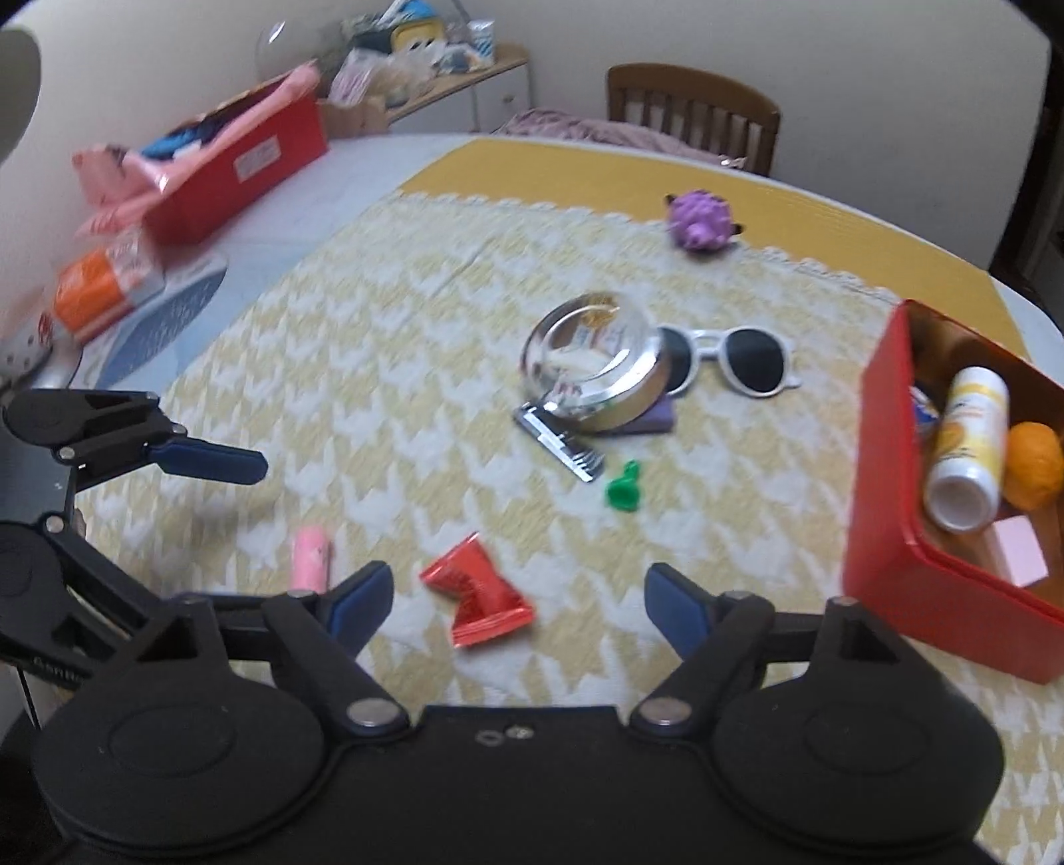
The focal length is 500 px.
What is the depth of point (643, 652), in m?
0.189
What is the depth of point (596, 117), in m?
1.030
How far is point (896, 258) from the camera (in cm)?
35.5
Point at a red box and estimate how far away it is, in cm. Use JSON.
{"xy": [892, 533], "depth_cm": 15.5}
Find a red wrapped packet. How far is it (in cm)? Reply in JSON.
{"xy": [476, 593], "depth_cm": 18.9}
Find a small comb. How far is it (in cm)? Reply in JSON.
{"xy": [562, 443], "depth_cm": 25.0}
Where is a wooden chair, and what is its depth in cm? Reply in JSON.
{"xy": [692, 114], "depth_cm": 88.6}
